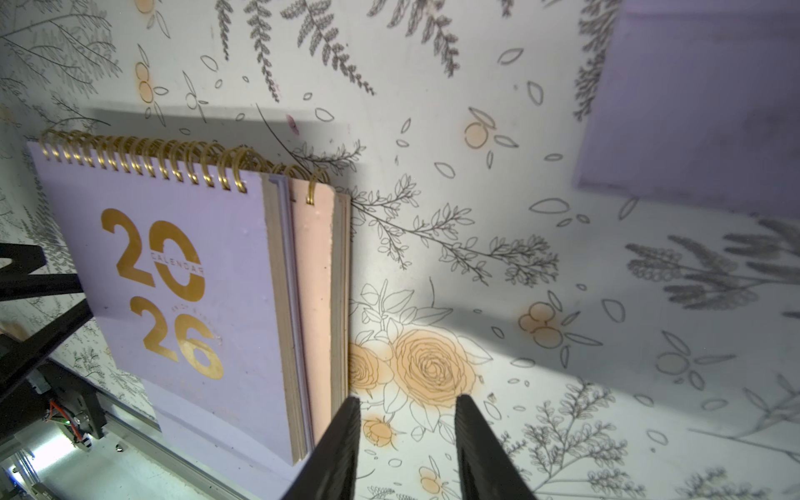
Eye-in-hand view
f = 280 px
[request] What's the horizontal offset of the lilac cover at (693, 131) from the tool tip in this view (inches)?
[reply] right: 2.9 in
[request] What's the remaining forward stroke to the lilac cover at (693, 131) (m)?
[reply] approximately 0.015 m
